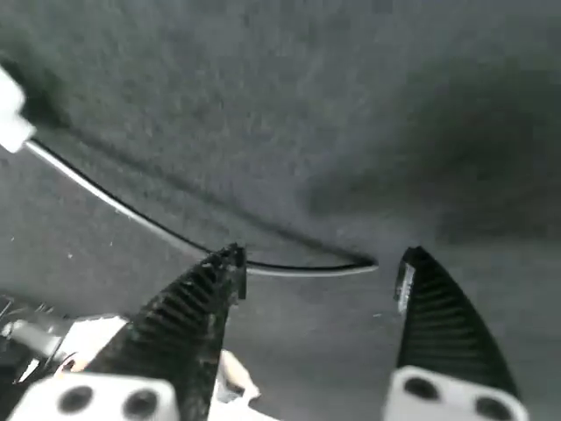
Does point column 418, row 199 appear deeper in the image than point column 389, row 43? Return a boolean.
True
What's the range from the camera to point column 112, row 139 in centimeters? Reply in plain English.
The camera is 13.6 centimeters from point column 112, row 139.
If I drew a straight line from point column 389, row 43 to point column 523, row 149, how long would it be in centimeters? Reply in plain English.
Around 4.5 centimeters.
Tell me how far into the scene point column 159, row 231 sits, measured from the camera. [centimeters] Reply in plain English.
The depth is 15.3 centimeters.
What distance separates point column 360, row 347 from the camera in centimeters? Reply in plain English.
Its depth is about 19.7 centimeters.
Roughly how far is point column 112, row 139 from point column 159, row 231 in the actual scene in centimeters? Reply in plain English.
Somewhere around 3.9 centimeters.
